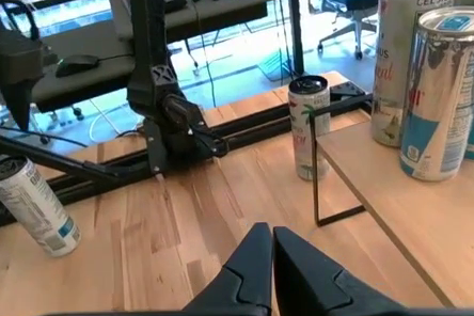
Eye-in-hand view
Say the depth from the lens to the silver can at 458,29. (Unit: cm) 23.7 cm
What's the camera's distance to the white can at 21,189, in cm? 44.0 cm
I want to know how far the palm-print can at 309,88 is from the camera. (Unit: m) 0.472 m
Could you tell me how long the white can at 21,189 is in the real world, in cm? 16.0 cm
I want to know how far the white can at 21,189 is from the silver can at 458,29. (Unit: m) 0.494 m
